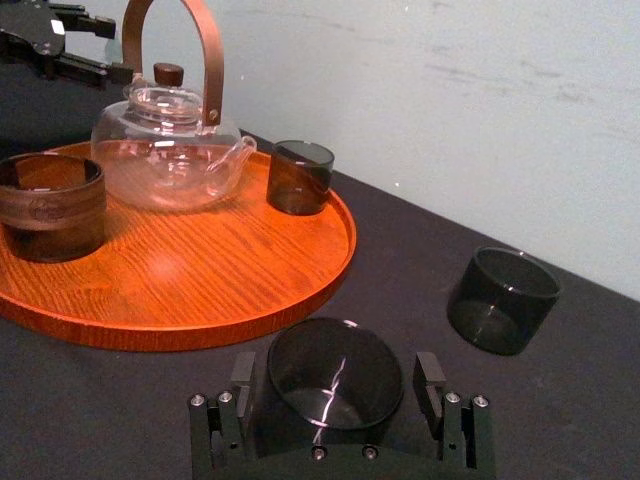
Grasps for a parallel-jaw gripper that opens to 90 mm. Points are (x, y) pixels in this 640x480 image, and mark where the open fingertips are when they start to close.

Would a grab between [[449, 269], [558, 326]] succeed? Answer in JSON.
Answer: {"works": true}

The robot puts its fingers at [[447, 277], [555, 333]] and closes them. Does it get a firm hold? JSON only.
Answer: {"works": true}

